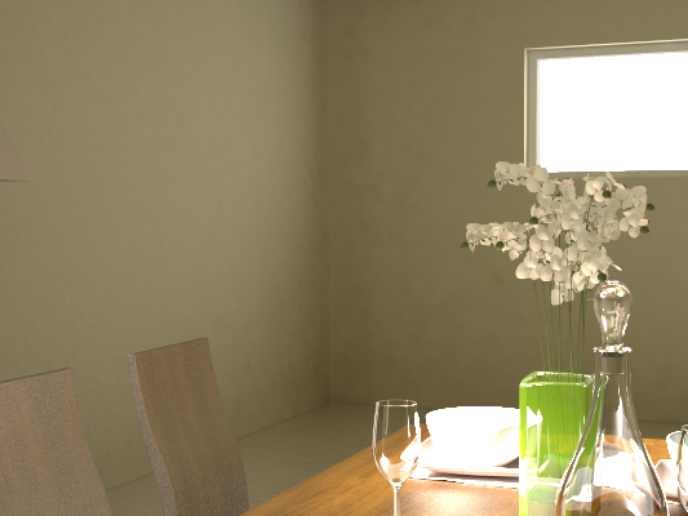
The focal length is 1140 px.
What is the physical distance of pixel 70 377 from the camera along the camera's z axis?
2.23 meters

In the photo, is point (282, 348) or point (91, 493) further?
point (282, 348)

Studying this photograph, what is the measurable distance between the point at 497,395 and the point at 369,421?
35.5 inches

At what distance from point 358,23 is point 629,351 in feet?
21.4

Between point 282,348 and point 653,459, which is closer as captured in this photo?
point 653,459

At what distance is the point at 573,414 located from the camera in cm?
183

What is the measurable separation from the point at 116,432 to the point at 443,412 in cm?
342

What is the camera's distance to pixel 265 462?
608cm

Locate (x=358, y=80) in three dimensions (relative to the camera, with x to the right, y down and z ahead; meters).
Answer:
(0.10, -1.20, 7.83)

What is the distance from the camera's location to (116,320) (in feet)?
18.1

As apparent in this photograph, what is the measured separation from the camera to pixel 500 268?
750 cm

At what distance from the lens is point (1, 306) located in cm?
473

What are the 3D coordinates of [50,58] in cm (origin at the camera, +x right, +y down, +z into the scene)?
(-128, -87, 504)

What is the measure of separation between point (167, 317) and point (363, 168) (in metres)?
2.35

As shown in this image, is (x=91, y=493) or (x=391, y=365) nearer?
(x=91, y=493)

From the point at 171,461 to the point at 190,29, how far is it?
4.07m

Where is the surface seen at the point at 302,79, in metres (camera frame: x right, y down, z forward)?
(-0.27, -1.16, 7.51)

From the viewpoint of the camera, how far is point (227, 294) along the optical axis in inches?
258

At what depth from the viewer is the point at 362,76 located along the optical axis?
7.82 m

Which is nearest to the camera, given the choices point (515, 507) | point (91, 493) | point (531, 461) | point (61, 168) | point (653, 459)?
point (531, 461)

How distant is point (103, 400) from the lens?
541 centimetres

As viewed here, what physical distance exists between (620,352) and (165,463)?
4.05ft

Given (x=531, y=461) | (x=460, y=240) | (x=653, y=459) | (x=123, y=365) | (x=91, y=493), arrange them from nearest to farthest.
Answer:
(x=531, y=461), (x=91, y=493), (x=653, y=459), (x=123, y=365), (x=460, y=240)
